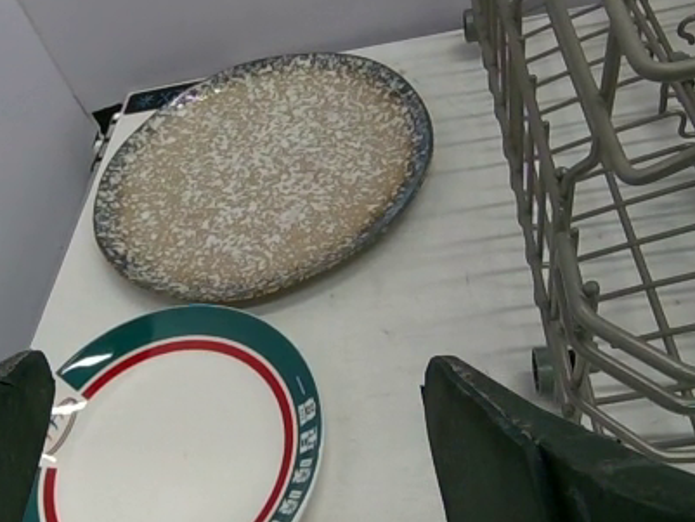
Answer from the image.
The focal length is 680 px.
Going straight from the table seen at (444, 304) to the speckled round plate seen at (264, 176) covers 19.1 centimetres.
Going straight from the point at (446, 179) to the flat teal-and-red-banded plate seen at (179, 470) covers 27.3 centimetres.
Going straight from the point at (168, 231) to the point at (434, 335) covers 22.6 centimetres.
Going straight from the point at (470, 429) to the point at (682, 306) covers 31.4 centimetres.
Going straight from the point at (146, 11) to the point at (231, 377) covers 38.0 centimetres.
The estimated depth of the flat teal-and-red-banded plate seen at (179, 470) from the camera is 38.2 centimetres.
